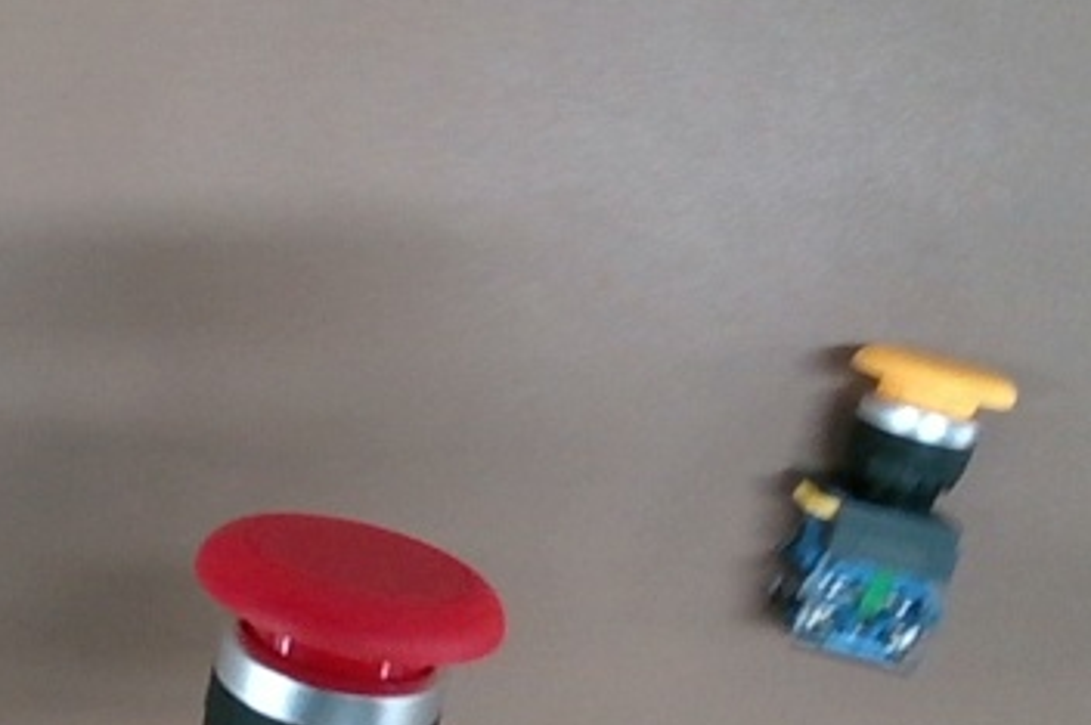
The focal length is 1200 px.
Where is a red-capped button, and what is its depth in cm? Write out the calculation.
Location: (354, 608)
Edge pixels: (202, 580), (502, 630)
Apparent span = sqrt((502 - 202)**2 + (630 - 580)**2) = 304 px
Physical span ~ 3.6 cm
Distance from the camera = focal length * physical span / apparent span = 1200 * 3.6 / 304 = 14.2 cm
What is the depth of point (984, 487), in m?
0.32
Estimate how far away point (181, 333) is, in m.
0.32
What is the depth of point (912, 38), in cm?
29.8
